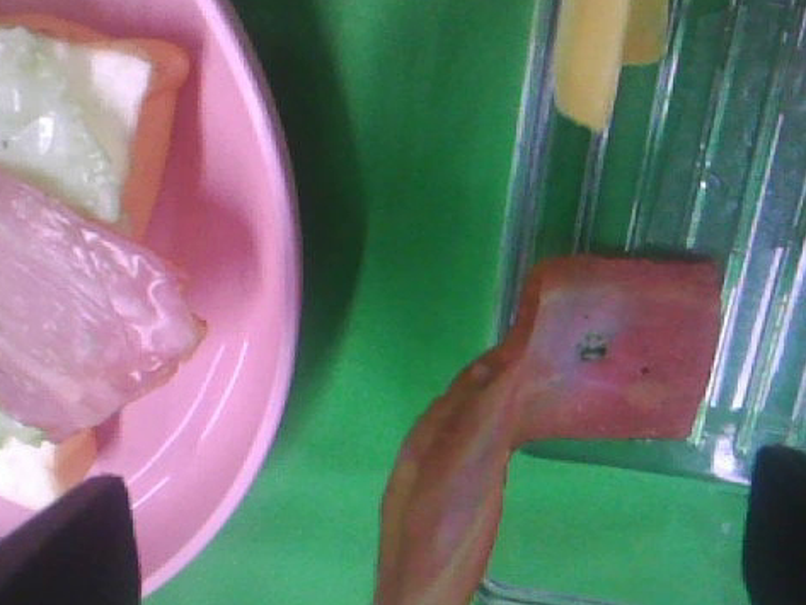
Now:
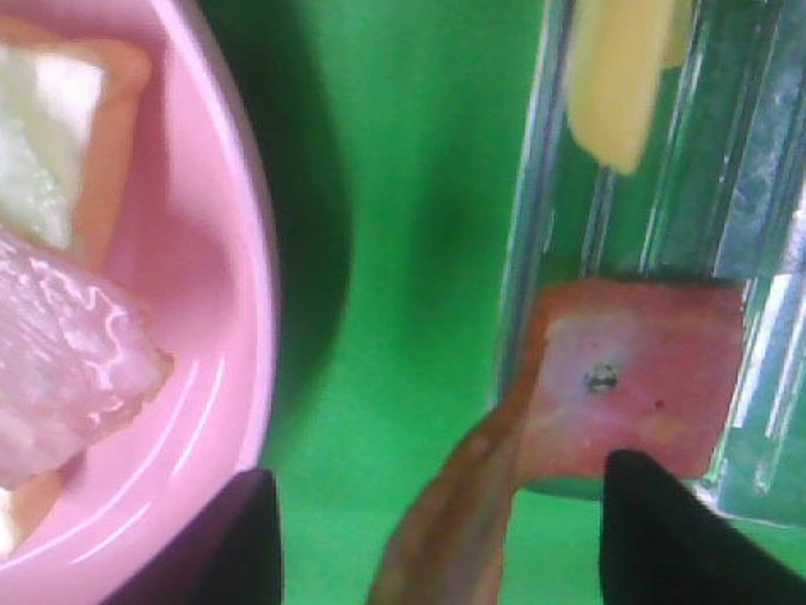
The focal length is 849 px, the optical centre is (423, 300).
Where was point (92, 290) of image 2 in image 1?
[136, 259]
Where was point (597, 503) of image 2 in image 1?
[590, 468]
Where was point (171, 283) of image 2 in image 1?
[202, 262]
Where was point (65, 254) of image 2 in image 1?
[113, 227]
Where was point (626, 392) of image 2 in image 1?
[614, 361]
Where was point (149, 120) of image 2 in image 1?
[186, 112]
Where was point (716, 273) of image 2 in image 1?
[695, 251]
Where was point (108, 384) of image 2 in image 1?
[148, 345]
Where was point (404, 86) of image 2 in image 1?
[413, 82]
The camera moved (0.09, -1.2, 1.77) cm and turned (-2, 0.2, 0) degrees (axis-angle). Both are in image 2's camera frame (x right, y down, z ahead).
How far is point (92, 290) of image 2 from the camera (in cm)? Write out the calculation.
In image 1: (136, 259)
Lens distortion: small
Corrected for the turn = (136, 259) rotated by (2, -0.2, 0) degrees = (132, 229)
Shift in y = 229 - 290 = -61 px
Pixels from centre = 229 - 300 = -71 px
Depth = (focal length * move down - pixels from centre * move ahead) / shift = (849 * (-1.2) - (-71) * 1.77) / (-61) = (-1018.8 - (-125.67)) / (-61) = -893.13 / (-61) = 14.6 cm
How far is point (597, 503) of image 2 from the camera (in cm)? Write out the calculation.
In image 1: (590, 468)
Lens distortion: small
Corrected for the turn = (590, 468) rotated by (2, -0.2, 0) degrees = (586, 437)
Shift in y = 437 - 503 = -66 px
Pixels from centre = 437 - 300 = 137 px
Depth = (focal length * move down - pixels from centre * move ahead) / shift = (849 * (-1.2) - 137 * 1.77) / (-66) = (-1018.8 - 242.49) / (-66) = -1261.29 / (-66) = 19.1 cm
